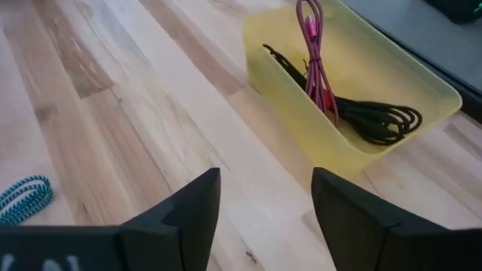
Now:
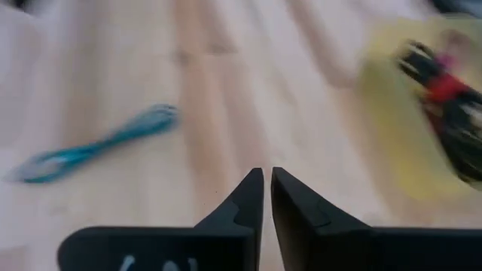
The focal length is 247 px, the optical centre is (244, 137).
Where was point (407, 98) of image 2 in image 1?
[292, 83]
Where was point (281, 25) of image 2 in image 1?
[157, 45]
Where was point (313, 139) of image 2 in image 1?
[222, 154]
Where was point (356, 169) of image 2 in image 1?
[274, 169]
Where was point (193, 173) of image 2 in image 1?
hidden
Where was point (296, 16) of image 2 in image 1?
[171, 33]
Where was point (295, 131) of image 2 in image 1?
[200, 152]
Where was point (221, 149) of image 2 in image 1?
[119, 204]
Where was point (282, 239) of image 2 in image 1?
on the gripper
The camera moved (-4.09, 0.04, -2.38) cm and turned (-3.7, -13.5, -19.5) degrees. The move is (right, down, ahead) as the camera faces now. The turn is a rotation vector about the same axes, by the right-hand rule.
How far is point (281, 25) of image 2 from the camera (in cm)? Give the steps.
In image 1: (157, 45)
Lens distortion: small
With the camera's turn undone = (157, 45) rotated by (3.7, 13.5, 19.5) degrees = (253, 16)
Shift in x = 253 - 281 = -28 px
Pixels from centre = 253 - 244 = 9 px
Depth = (focal length * move right - pixels from centre * move ahead) / shift = (247 * (-4.09) - 9 * (-2.38)) / (-28) = (-1010.23 - (-21.42)) / (-28) = -988.81 / (-28) = 35.3 cm
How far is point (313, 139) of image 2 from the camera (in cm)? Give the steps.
In image 1: (222, 154)
Lens distortion: small
With the camera's turn undone = (222, 154) rotated by (3.7, 13.5, 19.5) degrees = (278, 140)
Shift in x = 278 - 313 = -35 px
Pixels from centre = 278 - 244 = 34 px
Depth = (focal length * move right - pixels from centre * move ahead) / shift = (247 * (-4.09) - 34 * (-2.38)) / (-35) = (-1010.23 - (-80.92)) / (-35) = -929.31 / (-35) = 26.6 cm
